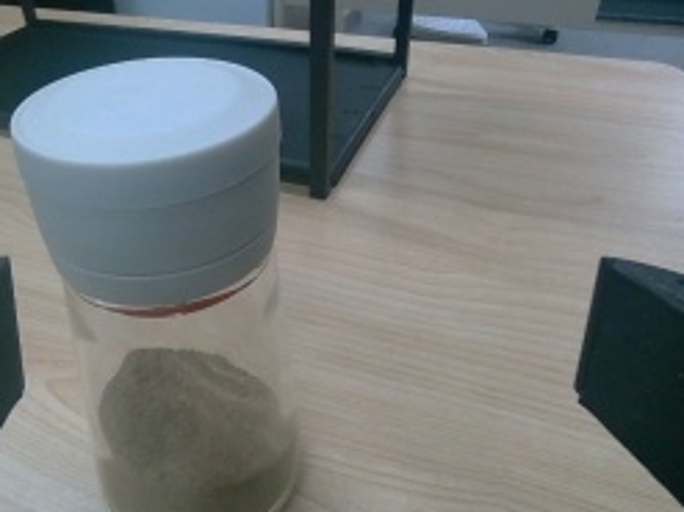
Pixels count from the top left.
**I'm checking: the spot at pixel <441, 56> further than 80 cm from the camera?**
No.

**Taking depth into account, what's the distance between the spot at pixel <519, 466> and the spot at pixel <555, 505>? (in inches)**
~0.6 in.

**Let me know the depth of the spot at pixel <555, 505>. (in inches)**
~8.0 in.

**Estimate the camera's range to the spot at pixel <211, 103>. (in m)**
~0.115 m.

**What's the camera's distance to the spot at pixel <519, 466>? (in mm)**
~214 mm.

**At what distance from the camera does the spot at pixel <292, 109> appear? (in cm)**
~42.8 cm.

